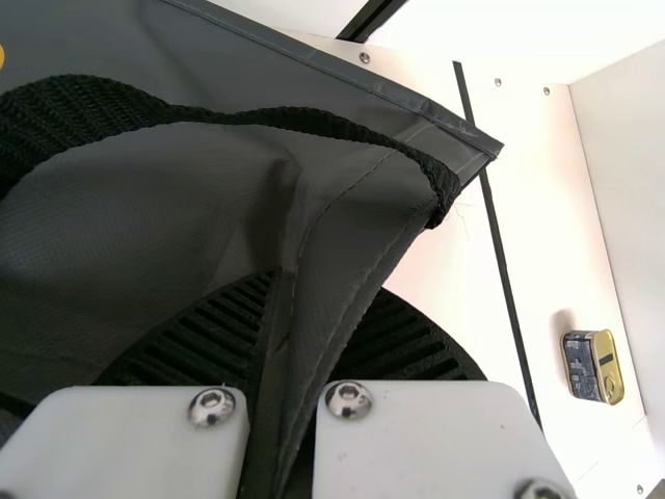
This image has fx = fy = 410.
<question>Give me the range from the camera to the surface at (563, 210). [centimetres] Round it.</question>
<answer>Somewhere near 65 centimeters.</answer>
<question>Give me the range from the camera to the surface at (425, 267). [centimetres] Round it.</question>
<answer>Somewhere near 47 centimeters.</answer>
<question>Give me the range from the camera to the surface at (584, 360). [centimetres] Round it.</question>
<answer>Somewhere near 56 centimeters.</answer>
